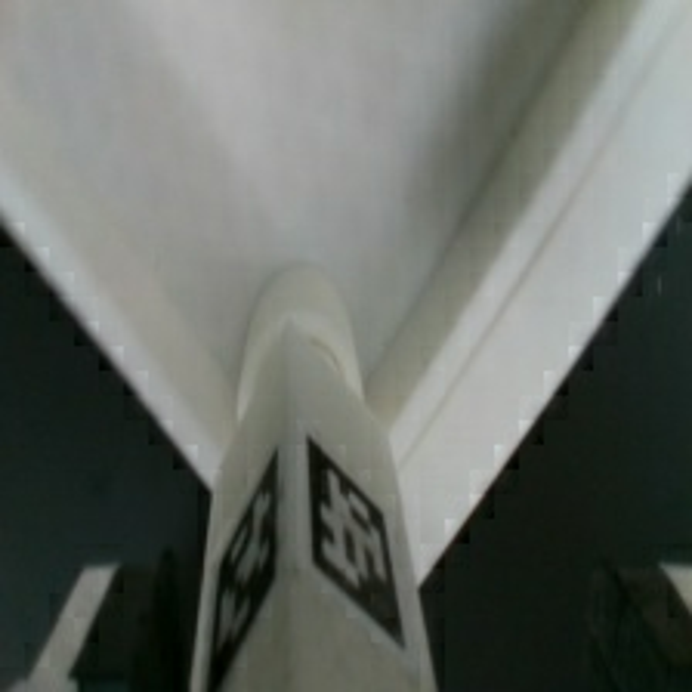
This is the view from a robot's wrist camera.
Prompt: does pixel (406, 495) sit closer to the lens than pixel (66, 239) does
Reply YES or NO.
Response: NO

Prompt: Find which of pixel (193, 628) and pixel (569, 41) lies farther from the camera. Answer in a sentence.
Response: Of the two, pixel (193, 628) and pixel (569, 41), the farther is pixel (193, 628).

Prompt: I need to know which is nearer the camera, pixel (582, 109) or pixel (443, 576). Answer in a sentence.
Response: Pixel (582, 109) and pixel (443, 576) differ in depth, and the closer of them is pixel (582, 109).

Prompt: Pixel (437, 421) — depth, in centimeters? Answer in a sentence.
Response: The z-distance from the camera to pixel (437, 421) is 13.5 centimeters.

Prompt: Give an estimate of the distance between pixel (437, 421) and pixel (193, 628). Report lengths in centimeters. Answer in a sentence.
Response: Pixel (437, 421) and pixel (193, 628) are 9.9 centimeters apart.

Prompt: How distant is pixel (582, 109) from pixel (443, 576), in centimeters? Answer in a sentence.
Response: The vector from pixel (443, 576) to pixel (582, 109) has a length of 10.1 centimeters.

